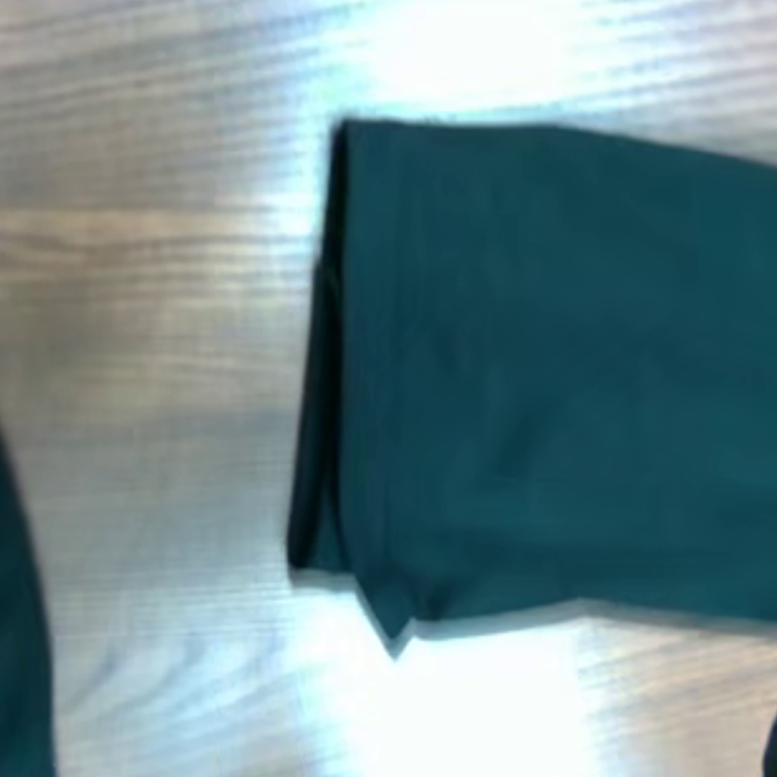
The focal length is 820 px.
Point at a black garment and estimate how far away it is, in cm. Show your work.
Position in the image: (715, 384)
Edges: (735, 616), (741, 162)
Size in the image = sqrt((741 - 735)^2 + (616 - 162)^2) = 454 px
Real size ≈ 17.1 cm
Distance from the camera = focal length * real size / size in the image = 820 * 17.1 / 454 = 30.9 cm
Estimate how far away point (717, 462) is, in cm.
29.9
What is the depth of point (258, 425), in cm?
28.5
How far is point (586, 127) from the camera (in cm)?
26.6
